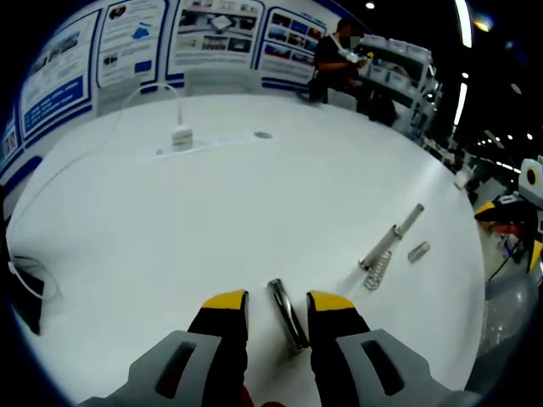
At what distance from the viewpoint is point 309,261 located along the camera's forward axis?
6.25 inches

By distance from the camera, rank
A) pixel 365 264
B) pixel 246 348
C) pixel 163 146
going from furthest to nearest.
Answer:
pixel 163 146
pixel 365 264
pixel 246 348

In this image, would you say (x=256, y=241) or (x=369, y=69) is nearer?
(x=256, y=241)

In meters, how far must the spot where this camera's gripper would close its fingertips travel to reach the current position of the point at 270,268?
0.033

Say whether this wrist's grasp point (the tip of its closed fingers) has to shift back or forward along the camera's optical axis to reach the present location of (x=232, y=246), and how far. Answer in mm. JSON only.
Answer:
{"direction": "forward", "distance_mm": 41}

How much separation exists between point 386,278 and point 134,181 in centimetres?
33.0

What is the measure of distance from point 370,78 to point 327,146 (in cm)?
235.7

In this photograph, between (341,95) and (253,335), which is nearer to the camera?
(253,335)

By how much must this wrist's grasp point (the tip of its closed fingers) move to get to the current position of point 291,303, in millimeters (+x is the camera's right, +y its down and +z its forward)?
(10, 16, 11)

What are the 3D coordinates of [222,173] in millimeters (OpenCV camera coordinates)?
(-70, -47, 234)

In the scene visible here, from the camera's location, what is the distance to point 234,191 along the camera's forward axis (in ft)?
0.695

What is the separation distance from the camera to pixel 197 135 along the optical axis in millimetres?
316

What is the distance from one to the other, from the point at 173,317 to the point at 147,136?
1.198 ft

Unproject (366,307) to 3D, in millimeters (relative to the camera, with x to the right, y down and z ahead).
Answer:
(83, 90, 129)

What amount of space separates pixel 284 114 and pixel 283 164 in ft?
1.239

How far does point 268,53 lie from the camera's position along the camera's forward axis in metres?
1.535

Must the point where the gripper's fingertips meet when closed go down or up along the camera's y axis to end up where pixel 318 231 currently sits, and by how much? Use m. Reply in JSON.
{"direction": "up", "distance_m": 0.034}

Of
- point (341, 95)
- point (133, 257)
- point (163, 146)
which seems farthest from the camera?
point (341, 95)

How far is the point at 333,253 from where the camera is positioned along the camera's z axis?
17.1cm

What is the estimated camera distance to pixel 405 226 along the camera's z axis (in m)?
0.191

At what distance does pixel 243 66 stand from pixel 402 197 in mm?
2080

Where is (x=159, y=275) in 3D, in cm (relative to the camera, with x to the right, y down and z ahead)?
(-9.4, 5.6, 11.8)

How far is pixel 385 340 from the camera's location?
47 mm

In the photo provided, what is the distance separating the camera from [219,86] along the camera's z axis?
71.9 cm

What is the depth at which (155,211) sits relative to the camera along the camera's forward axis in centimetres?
16.4

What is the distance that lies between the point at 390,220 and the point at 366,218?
0.174ft
